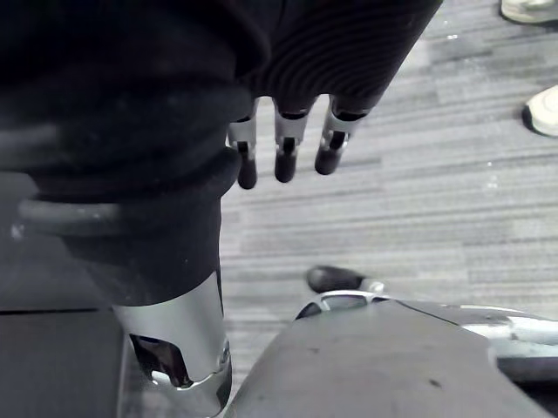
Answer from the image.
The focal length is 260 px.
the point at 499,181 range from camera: 518 millimetres
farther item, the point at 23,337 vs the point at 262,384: the point at 23,337
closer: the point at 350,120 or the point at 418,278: the point at 350,120
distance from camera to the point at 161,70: 41 millimetres
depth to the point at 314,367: 80 millimetres
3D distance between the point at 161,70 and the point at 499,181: 665 millimetres
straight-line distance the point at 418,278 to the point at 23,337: 591 millimetres
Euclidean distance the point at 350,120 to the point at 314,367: 103 millimetres
